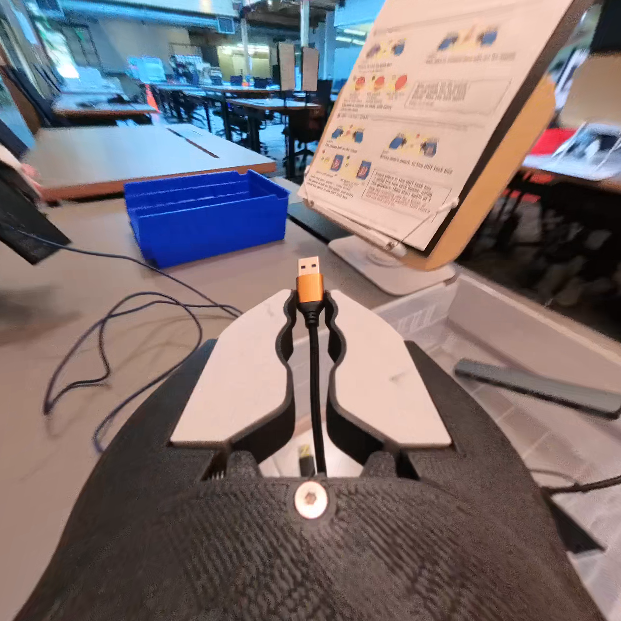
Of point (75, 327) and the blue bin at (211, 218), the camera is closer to point (75, 327).
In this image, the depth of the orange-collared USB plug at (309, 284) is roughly 138 millimetres.
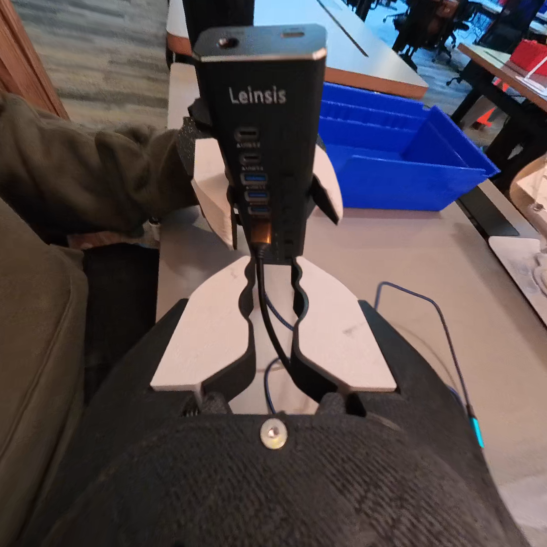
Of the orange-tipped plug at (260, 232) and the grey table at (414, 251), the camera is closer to the orange-tipped plug.
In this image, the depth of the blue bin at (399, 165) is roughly 328 millimetres.
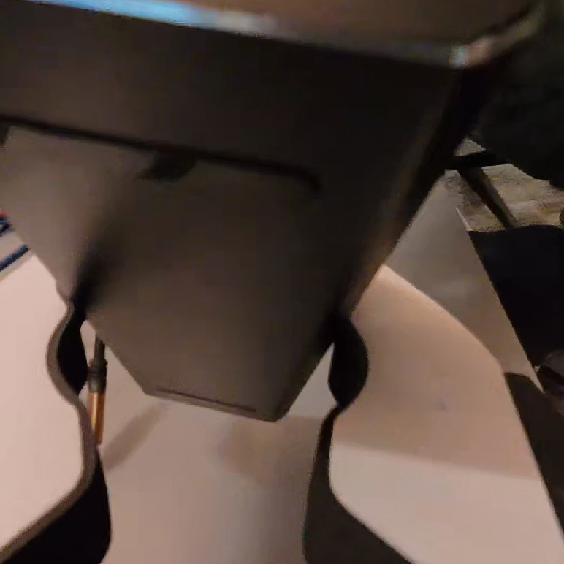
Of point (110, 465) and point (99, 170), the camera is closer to point (99, 170).
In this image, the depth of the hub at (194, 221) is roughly 63 millimetres.
